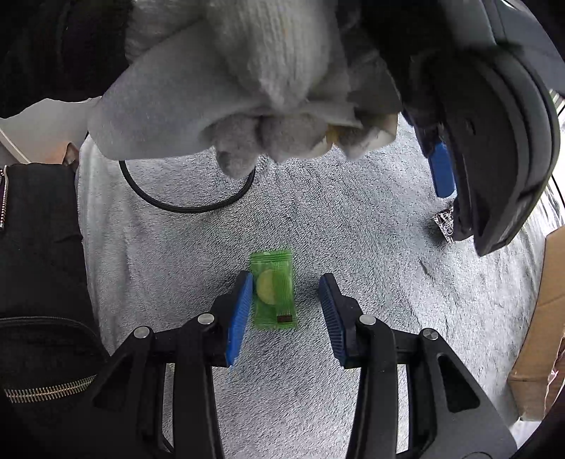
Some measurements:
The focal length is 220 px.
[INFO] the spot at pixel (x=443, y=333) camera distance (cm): 14.0
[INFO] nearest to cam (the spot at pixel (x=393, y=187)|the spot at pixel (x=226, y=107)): spot at pixel (x=226, y=107)
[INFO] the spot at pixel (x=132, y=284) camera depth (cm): 15.9
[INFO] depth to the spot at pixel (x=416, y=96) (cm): 5.8
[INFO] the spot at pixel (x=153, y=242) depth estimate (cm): 17.6
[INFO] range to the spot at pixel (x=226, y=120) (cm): 7.1
